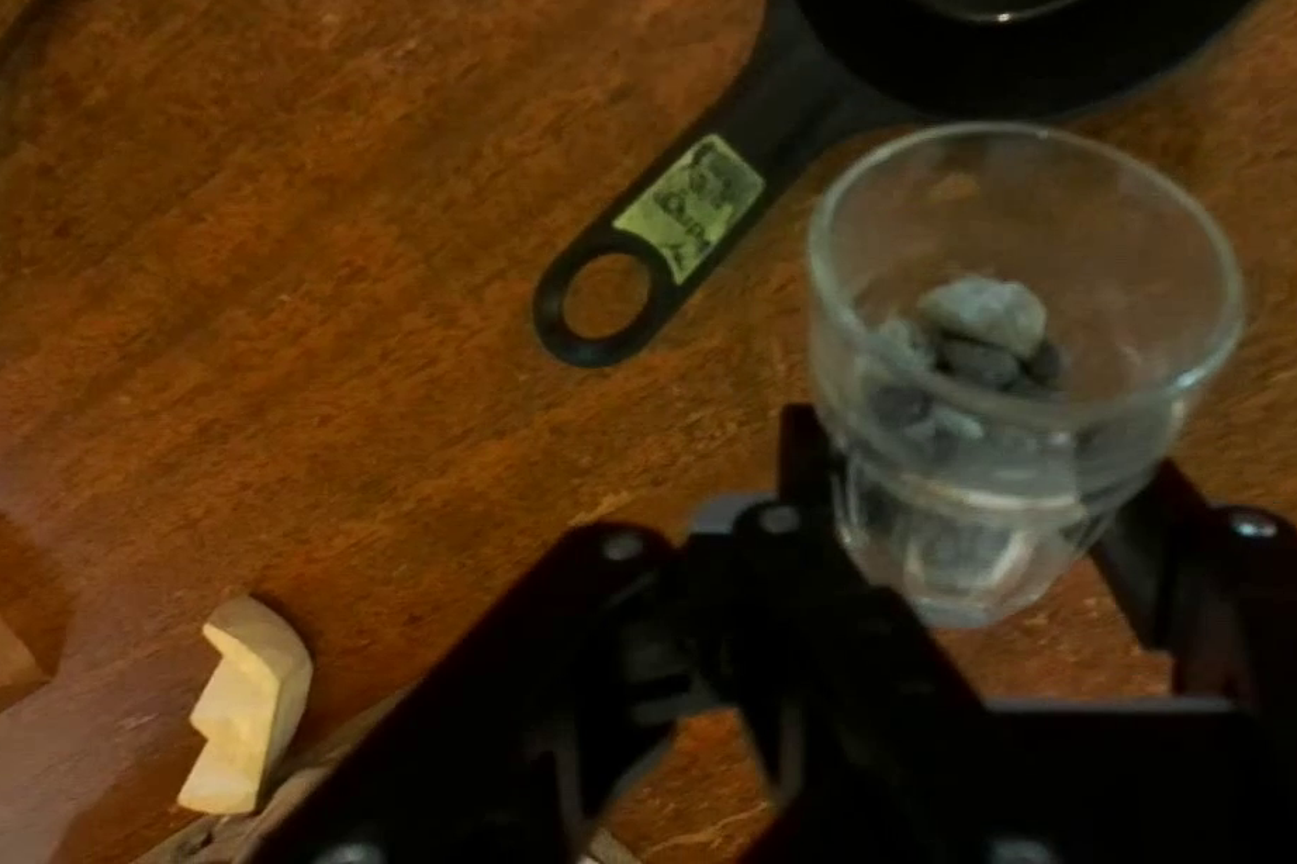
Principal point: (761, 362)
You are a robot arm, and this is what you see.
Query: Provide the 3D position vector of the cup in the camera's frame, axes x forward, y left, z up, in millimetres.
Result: (149, -34, 21)
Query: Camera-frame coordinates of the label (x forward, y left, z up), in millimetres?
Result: (184, 13, 28)
